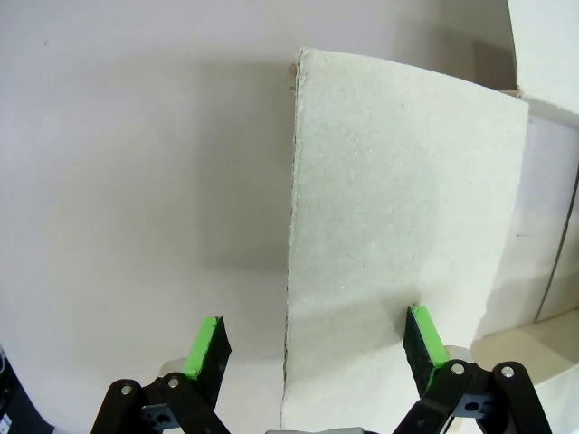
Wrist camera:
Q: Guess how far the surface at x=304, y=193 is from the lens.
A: 11.3 centimetres
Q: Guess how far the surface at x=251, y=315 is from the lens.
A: 27.3 centimetres
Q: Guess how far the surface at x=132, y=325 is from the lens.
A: 26.4 centimetres
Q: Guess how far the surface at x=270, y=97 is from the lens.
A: 21.6 centimetres
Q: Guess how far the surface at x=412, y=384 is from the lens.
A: 15.6 centimetres
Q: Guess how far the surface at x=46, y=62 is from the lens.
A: 18.1 centimetres
